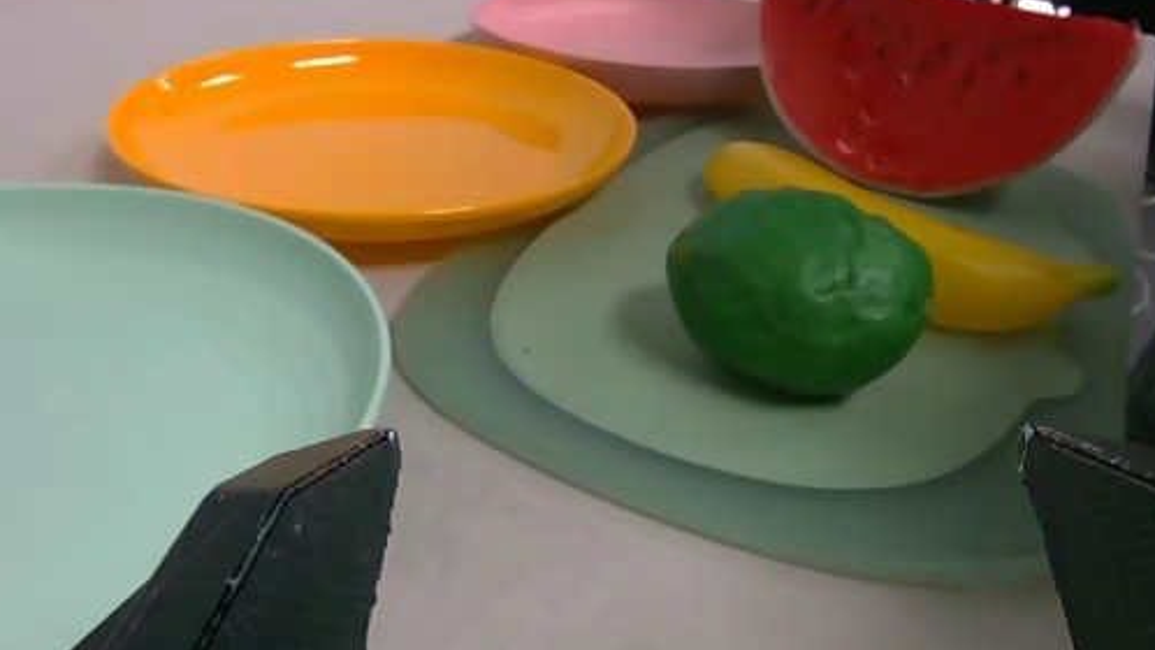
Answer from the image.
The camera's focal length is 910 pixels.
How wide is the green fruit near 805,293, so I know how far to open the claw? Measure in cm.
Maybe 6.6 cm.
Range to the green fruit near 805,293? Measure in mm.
220 mm.
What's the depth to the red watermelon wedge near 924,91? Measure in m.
0.363 m or so.
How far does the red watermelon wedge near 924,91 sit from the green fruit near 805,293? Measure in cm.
They're about 18.8 cm apart.
